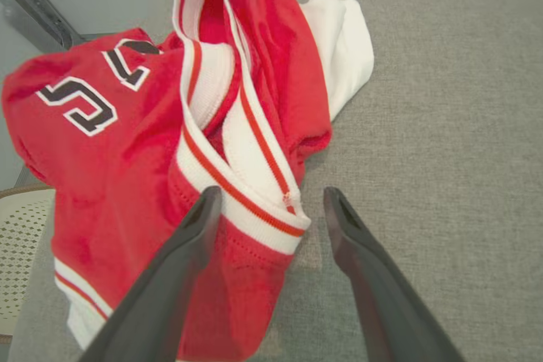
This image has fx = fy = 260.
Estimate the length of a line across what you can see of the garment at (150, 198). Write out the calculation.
Physical span: about 14.6 cm
Edge pixels: (55, 228), (326, 145)
Apparent span = sqrt((326 - 55)^2 + (228 - 145)^2) = 283 px
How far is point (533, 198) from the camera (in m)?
0.13
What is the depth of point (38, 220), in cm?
50.6
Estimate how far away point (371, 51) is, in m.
0.17
